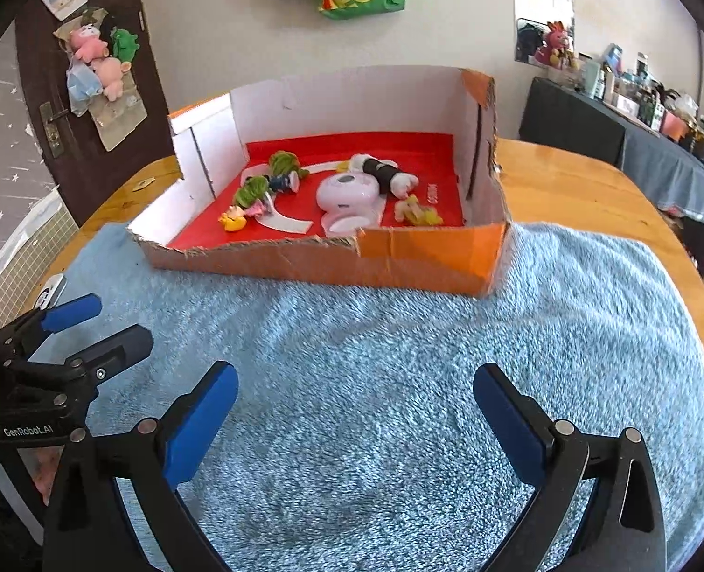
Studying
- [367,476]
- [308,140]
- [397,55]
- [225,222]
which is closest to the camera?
[367,476]

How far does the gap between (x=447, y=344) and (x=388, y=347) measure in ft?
0.102

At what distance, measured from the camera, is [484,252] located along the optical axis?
13.2 cm

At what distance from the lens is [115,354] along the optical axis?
9.9 centimetres

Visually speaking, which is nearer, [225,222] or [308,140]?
[225,222]

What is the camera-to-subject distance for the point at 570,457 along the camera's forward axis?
1.86 inches

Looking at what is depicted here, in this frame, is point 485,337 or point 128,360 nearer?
point 128,360

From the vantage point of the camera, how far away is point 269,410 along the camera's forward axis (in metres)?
0.131

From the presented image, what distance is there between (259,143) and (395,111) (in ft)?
0.560

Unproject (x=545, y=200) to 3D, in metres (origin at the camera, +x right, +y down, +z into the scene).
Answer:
(0.196, -0.086, 0.235)

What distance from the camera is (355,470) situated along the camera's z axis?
0.353 ft

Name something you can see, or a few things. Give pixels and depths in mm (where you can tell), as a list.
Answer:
- orange cardboard box (403,264): 146 mm
- cluttered counter (659,121)

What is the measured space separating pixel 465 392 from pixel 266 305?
0.415ft

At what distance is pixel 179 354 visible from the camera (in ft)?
0.519

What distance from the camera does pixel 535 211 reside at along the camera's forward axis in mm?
222

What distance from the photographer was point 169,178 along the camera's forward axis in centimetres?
39.7

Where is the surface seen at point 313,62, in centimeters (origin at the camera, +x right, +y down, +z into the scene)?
(-16.8, -95.8, 95.8)

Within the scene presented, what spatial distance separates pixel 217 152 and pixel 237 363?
252 millimetres
